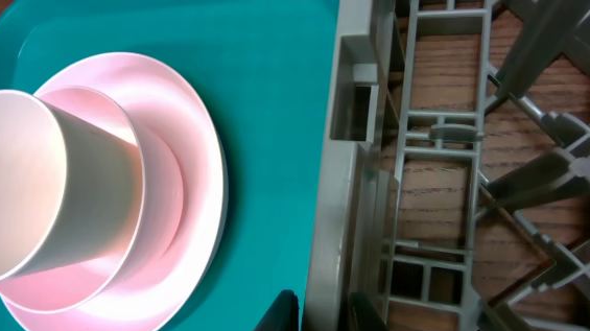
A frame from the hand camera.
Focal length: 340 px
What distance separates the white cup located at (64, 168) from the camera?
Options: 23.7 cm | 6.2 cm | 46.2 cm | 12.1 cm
12.1 cm
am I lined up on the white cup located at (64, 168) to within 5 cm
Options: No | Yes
No
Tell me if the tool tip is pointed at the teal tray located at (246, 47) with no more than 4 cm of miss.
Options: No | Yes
No
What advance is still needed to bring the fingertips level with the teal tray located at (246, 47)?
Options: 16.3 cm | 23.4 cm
16.3 cm
